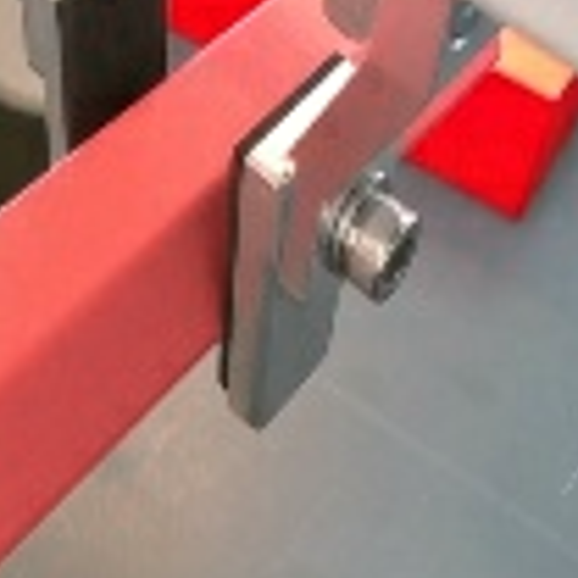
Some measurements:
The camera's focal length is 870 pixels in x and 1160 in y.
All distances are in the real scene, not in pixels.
<question>Compute the norm of the vector from the spot at 219,447 to the spot at 69,536.</question>
<answer>They're about 6.3 centimeters apart.</answer>
<question>Compute the norm of the vector from the spot at 97,564 to the spot at 91,541.</question>
<answer>They're about 0.7 centimeters apart.</answer>
<question>Compute the norm of the vector from the spot at 458,502 to the spot at 297,575.</question>
<answer>They're about 6.6 centimeters apart.</answer>
<question>Is the camera more than 20 centimeters away from the spot at 69,536? Yes or no?</question>
<answer>yes</answer>
<question>Tell me how far into the scene the spot at 97,564 sits, measured from the camera.</question>
<answer>Close to 28.6 centimeters.</answer>
